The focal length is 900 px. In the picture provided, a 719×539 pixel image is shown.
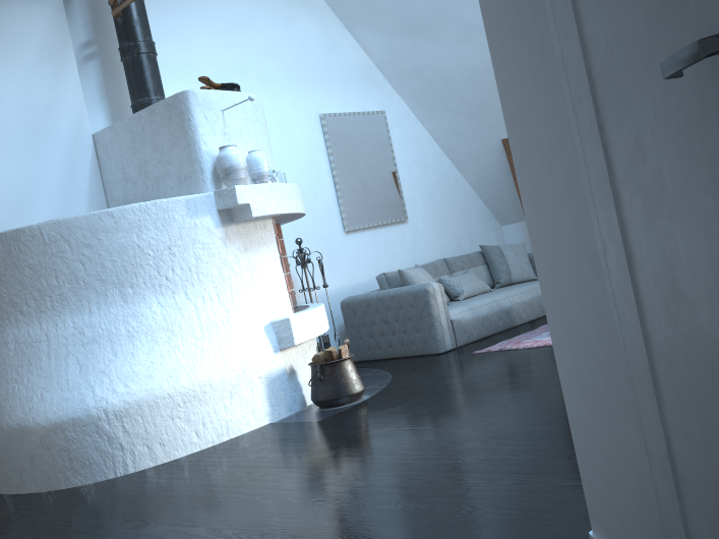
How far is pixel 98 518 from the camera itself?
4.27 meters

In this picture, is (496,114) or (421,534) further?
(496,114)

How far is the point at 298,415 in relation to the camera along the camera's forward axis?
20.0 feet

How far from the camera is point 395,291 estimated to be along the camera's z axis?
796 cm

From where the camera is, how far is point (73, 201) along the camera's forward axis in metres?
6.61

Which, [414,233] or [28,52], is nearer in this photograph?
[28,52]

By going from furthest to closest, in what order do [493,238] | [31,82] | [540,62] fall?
[493,238] → [31,82] → [540,62]

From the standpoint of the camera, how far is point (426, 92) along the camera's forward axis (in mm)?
9650

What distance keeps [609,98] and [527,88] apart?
2.03ft

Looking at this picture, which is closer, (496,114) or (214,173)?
(214,173)

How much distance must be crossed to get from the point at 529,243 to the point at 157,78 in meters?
5.29

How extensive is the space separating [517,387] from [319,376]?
1.39 meters

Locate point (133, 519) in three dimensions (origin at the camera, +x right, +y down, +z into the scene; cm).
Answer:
(-104, 115, 410)

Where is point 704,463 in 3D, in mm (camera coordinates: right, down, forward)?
(595, 335, 1588)

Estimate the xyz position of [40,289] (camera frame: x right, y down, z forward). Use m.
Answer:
(-2.01, 0.12, 5.59)

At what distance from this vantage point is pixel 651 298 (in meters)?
1.68

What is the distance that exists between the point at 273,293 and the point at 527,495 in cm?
336

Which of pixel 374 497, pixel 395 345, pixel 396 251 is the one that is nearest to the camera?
pixel 374 497

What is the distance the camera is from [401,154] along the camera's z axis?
9723mm

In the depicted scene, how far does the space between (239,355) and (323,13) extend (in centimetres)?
457

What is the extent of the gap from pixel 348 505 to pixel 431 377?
2.96 m

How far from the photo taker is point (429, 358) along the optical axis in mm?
7582

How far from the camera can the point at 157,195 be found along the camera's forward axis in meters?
6.38
